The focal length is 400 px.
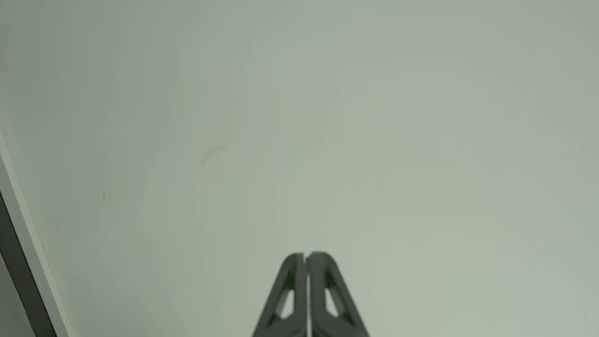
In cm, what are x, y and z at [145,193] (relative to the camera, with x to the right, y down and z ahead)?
(-23.2, 3.8, 60.0)

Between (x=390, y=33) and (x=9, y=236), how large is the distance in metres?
0.651

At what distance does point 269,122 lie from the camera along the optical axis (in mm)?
560

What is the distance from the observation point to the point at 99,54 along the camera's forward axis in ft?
1.749

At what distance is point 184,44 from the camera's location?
0.528 m

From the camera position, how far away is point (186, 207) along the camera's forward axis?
60.8 cm

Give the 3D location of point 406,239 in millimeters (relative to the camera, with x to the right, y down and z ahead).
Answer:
(168, 112, 619)

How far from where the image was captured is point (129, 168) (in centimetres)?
58.6

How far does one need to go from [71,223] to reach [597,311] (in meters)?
0.904

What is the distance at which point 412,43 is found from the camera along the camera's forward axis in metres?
0.523

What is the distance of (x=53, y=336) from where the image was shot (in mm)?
696

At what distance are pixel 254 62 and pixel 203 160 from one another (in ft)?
0.504

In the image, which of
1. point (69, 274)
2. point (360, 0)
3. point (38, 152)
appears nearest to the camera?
point (360, 0)

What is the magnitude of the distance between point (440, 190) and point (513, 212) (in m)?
0.124

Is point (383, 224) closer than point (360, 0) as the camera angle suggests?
No

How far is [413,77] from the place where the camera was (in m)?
0.537

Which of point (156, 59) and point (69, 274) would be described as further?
point (69, 274)

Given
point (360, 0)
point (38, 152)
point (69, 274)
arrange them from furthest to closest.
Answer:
point (69, 274)
point (38, 152)
point (360, 0)

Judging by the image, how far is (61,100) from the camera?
55.4 cm

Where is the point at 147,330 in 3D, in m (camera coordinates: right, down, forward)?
(-0.282, 0.297, 0.697)

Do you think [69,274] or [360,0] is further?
[69,274]

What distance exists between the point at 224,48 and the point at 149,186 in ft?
0.750

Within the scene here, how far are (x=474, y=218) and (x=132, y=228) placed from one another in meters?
0.533
